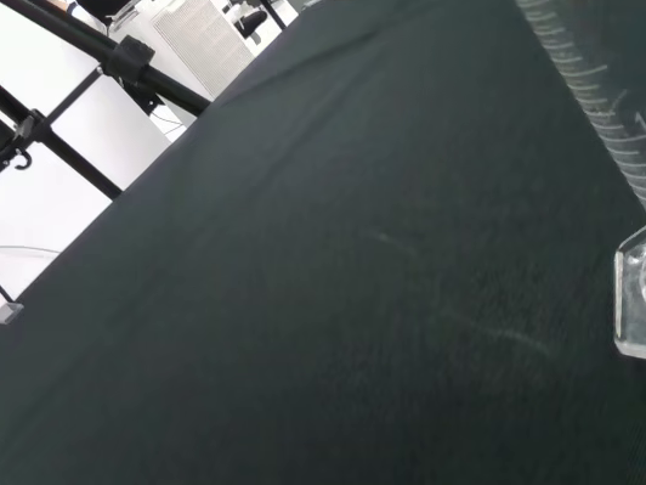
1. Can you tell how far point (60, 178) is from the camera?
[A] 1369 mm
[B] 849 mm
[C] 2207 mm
C
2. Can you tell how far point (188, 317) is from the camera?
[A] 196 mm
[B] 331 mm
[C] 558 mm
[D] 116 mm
B
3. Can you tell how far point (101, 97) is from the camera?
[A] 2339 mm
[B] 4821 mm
A
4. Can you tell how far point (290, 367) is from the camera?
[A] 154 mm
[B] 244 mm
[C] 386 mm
B
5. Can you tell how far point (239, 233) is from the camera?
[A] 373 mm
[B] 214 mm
A
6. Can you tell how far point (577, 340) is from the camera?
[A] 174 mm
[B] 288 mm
A
